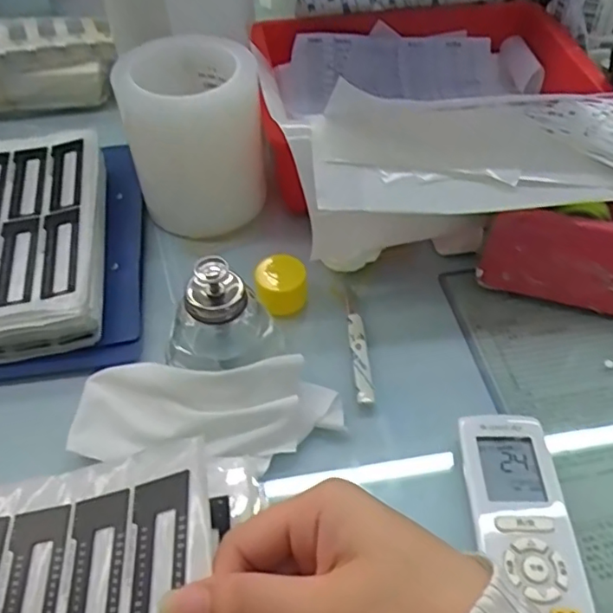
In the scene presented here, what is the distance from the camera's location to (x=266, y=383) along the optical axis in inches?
14.72

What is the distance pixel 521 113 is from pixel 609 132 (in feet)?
0.223

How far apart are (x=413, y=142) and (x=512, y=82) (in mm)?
216

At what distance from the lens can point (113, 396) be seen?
387mm

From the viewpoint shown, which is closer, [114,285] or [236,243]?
[114,285]

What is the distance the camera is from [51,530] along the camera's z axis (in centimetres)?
26.7

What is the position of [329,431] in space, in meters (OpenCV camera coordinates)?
(0.015, 0.081, 0.390)

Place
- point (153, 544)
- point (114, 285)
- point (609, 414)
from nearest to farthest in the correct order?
1. point (153, 544)
2. point (609, 414)
3. point (114, 285)

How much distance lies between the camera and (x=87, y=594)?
0.797 feet

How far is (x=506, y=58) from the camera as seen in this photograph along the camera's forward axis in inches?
24.43

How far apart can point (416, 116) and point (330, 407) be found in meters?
0.233

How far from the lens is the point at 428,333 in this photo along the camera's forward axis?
1.470ft

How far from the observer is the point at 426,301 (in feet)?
1.536

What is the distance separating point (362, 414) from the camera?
1.318ft

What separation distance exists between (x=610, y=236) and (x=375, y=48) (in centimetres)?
31.1

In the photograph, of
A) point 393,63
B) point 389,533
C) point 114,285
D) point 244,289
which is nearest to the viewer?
point 389,533

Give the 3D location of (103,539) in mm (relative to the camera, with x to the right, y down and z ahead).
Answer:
(-86, 99, 253)

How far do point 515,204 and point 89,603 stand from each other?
34.7cm

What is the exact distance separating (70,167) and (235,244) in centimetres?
14.8

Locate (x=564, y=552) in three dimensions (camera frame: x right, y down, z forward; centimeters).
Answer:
(13.7, 13.1, 31.8)

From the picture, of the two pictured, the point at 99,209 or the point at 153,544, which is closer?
the point at 153,544

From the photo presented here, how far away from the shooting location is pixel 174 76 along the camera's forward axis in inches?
18.91

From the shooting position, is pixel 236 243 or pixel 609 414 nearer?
pixel 609 414
